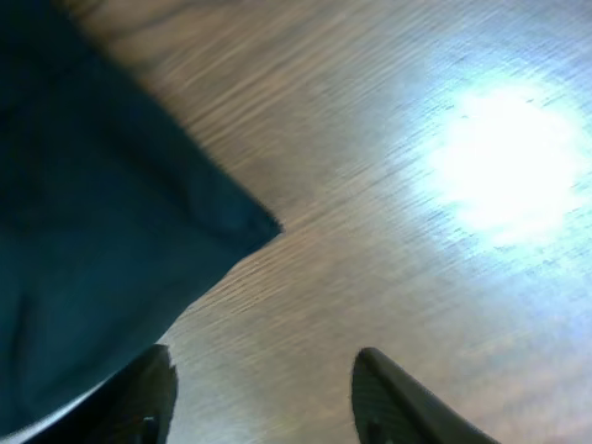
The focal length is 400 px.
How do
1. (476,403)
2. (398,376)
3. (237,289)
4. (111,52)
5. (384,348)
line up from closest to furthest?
(398,376), (111,52), (237,289), (384,348), (476,403)

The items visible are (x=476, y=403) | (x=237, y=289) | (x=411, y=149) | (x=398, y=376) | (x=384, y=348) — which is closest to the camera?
(x=398, y=376)

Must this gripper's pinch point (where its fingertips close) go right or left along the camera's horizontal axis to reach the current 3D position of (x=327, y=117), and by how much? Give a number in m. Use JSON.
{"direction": "right", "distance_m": 0.018}

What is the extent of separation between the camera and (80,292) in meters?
0.157

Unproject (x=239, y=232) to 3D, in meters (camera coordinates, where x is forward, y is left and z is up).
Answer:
(0.151, 0.022, -0.004)

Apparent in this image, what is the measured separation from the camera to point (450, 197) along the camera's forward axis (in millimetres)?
153

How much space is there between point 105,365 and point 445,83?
18.2 cm

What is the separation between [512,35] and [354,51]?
0.159 feet

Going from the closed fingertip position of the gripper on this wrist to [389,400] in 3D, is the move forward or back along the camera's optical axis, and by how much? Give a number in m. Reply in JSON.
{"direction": "back", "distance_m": 0.022}

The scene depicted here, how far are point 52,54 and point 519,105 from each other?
0.149 m

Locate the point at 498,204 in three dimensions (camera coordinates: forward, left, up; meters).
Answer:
(0.157, -0.076, 0.007)

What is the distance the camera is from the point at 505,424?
0.758 ft

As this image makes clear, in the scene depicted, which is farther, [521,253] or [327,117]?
[521,253]

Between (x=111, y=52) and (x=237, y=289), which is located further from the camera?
(x=237, y=289)

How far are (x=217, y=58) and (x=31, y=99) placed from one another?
0.061m

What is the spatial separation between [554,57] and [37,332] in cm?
22.0

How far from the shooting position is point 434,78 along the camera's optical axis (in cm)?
13.0

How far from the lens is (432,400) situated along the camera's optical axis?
68 mm

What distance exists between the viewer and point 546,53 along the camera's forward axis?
0.131 m

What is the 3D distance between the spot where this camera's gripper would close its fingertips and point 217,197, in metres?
0.068

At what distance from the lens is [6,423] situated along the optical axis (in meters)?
0.193

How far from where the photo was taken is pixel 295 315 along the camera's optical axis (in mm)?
175

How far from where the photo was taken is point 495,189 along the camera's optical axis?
0.503 feet

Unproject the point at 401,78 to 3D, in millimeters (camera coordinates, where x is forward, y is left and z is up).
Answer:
(129, -33, 45)

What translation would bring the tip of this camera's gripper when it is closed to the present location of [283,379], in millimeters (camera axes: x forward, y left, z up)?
(101, -2, -42)

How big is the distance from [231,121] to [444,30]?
7.1 cm

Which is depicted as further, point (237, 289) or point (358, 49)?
point (237, 289)
